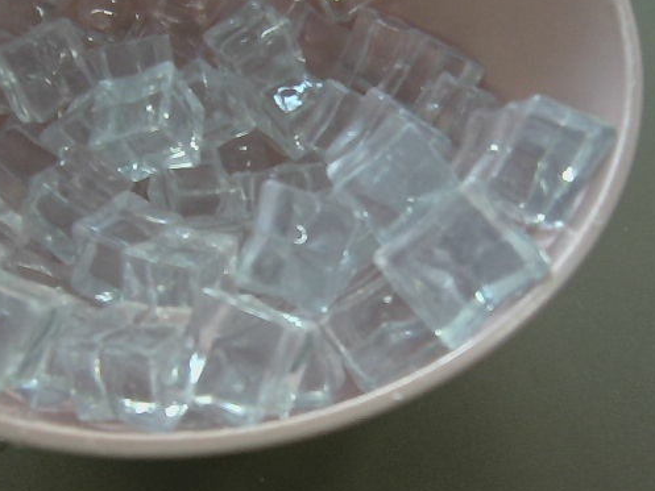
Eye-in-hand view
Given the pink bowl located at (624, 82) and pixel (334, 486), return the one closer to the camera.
That's the pink bowl located at (624, 82).
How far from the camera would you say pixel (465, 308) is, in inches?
That's 4.2 in.
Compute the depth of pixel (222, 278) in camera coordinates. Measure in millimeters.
Roughly 131 mm.
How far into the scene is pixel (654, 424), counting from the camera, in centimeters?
The depth is 20.1 cm.
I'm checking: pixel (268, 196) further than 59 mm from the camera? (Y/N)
Y
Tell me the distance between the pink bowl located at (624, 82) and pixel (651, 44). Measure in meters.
0.179 m
